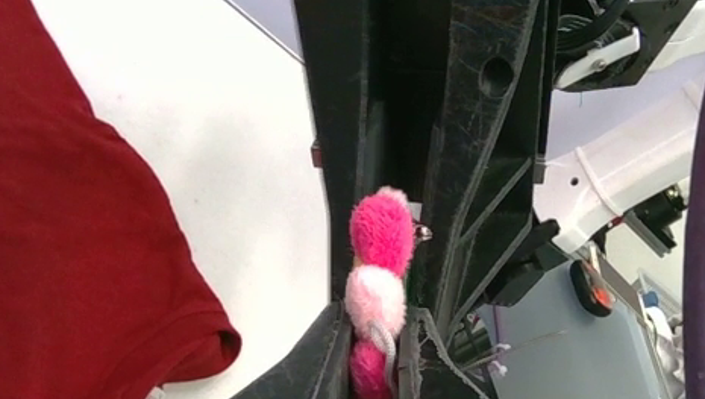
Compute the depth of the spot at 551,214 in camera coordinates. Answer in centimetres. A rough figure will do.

It's roughly 49 centimetres from the lens.

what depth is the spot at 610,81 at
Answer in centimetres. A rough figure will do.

Estimated at 30 centimetres.

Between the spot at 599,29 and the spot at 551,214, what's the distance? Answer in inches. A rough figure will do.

Just about 9 inches.

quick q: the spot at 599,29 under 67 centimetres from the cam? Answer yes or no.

yes

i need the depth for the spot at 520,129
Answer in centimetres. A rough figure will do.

Its depth is about 20 centimetres.

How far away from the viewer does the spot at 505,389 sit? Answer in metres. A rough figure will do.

Estimated at 0.62 metres.

